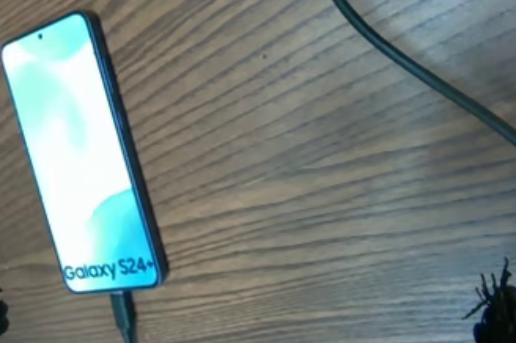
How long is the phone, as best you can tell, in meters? 0.158 m
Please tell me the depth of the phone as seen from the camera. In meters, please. 0.289 m
